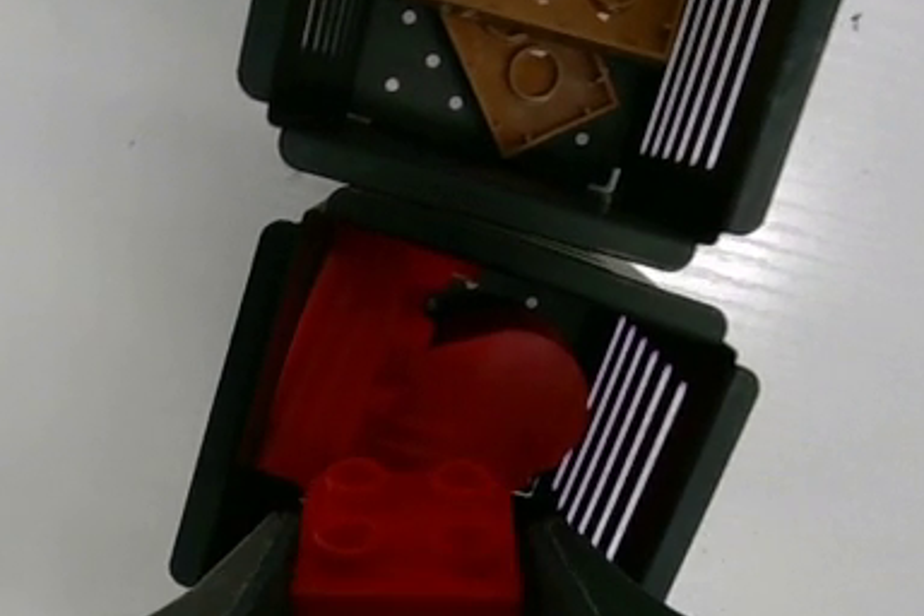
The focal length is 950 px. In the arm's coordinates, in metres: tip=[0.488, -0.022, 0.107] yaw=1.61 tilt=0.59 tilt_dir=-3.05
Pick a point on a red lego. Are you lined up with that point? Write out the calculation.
Red lego: at (405, 590)
Going straight down, the gripper lands at: (413, 529)
Error right in the picture ≈ 0.000 m
Error up in the picture ≈ -0.001 m
Picture right, in the arm's axes = (cos(yaw), sin(yaw)) = (cos(1.61), sin(1.61)) = (-0.039, 0.999)
Picture up, in the arm's axes = (-sin(yaw), cos(yaw)) = (-0.999, -0.039)
Move = error right × picture right + error up × picture up = 0.000 × (-0.039, 0.999) + (-0.001) × (-0.999, -0.039) = (0.001, 0.000) m
Target = tip + move = (0.488, -0.022) + (0.001, 0.000) = (0.489, -0.022) m
Distance to move = √(0.001² + 0.000²) = 0.001 m
Lined up (within 0.02 m)? 0.001 < 0.02, so yes
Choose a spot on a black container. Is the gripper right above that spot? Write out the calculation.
Black container: at (679, 169)
Going straight down, the gripper lands at: (413, 529)
Error right in the picture ≈ 0.050 m
Error up in the picture ≈ 0.053 m
Picture right, in the arm's axes = (cos(yaw), sin(yaw)) = (cos(1.61), sin(1.61)) = (-0.039, 0.999)
Picture up, in the arm's axes = (-sin(yaw), cos(yaw)) = (-0.999, -0.039)
Move = error right × picture right + error up × picture up = 0.050 × (-0.039, 0.999) + 0.053 × (-0.999, -0.039) = (-0.055, 0.048) m
Target = tip + move = (0.488, -0.022) + (-0.055, 0.048) = (0.433, 0.026) m
Distance to move = √((-0.055)² + 0.048²) = 0.073 m
Lined up (within 0.02 m)? 0.073 ≥ 0.02, so no
